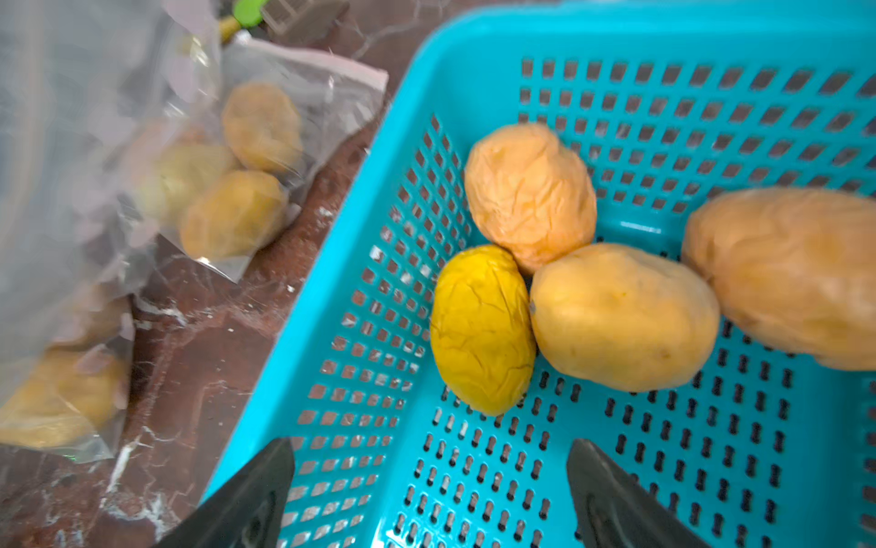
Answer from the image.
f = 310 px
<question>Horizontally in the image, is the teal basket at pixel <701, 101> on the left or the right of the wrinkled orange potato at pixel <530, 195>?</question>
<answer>Right</answer>
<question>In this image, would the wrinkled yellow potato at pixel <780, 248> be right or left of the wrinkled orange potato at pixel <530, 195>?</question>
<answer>Right</answer>
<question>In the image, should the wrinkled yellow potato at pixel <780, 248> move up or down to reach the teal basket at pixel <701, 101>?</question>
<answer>Up</answer>
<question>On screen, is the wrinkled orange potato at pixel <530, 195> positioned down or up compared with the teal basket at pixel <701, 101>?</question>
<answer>Down</answer>
